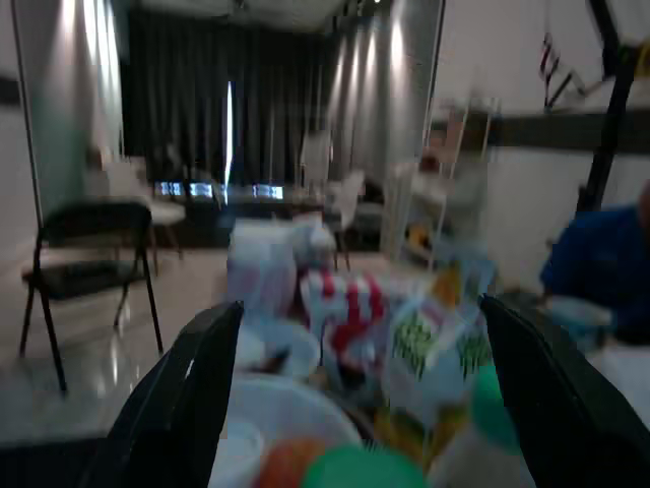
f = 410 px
**Question:** Distance from camera to the point at [488, 301]: does it exceed 25 centimetres?
**Answer:** No.

**Question:** Where along the depth axis is the point at [602, 421], counting from the camera (centimeters)?
**Answer:** 6.6 centimetres.

**Question:** How much distance separates the camera from the point at [165, 392] (centimeters)?
**Answer:** 7.1 centimetres.

**Question:** Which one is closer to the lens, the point at [594, 391] or the point at [235, 325], in this image?
**Answer:** The point at [594, 391].

**Question:** Judging from the image, how far is the point at [594, 391] from the point at [165, 392] (centimeters)?
**Answer:** 7.4 centimetres.

**Question:** At what distance from the camera does the point at [182, 351] appear (centimeters)?
**Answer:** 8.0 centimetres.

**Question:** need distance the point at [602, 421] to the point at [235, 325]
Use centimeters.
**Answer:** 7.4 centimetres.

